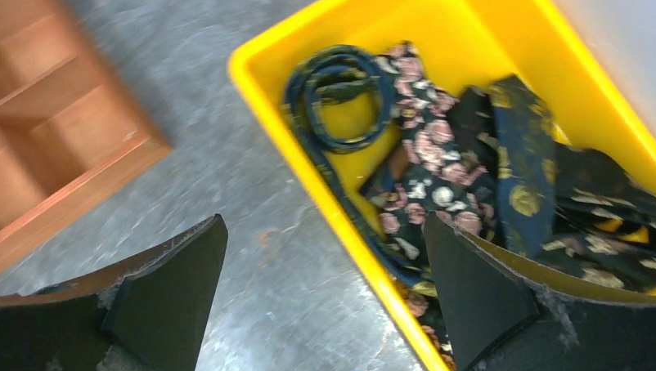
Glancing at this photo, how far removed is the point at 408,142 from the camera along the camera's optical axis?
11.61 inches

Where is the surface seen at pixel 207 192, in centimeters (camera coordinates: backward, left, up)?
(-31.4, 10.7, -0.6)

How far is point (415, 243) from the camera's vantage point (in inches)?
11.74

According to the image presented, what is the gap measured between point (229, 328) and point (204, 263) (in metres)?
0.21

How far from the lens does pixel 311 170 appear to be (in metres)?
0.26

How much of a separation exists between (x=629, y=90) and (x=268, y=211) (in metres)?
0.31

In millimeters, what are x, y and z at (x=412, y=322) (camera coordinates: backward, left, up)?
(-249, -60, -97)

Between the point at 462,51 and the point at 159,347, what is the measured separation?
0.34 m

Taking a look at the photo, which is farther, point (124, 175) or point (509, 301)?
point (124, 175)

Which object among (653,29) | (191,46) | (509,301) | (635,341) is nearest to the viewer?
(635,341)

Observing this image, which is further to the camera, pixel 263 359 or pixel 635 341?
pixel 263 359

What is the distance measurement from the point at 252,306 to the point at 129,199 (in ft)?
0.47

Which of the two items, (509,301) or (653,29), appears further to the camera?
(653,29)

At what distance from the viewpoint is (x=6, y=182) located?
0.30 meters

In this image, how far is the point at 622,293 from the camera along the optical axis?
72mm

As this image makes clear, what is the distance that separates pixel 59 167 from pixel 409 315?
0.31 meters

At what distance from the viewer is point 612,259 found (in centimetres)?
26.8

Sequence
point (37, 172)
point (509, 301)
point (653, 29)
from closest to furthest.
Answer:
point (509, 301) → point (653, 29) → point (37, 172)

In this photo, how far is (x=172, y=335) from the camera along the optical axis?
0.10 m

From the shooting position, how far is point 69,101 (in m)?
0.31

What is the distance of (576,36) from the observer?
10.88 inches

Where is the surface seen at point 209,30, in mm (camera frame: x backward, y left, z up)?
(-329, 111, 145)

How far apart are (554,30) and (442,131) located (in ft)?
0.39
